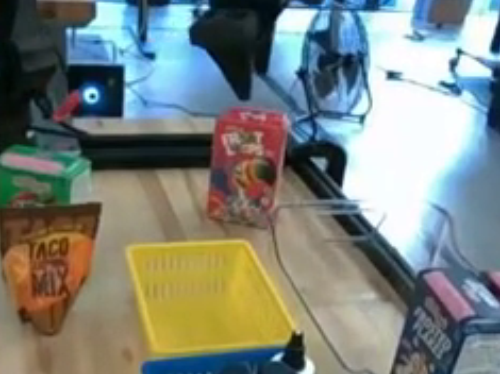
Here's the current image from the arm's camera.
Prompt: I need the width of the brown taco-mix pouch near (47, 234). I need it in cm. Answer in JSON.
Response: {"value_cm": 6.8}

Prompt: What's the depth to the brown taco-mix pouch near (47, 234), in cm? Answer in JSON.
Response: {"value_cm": 54.5}

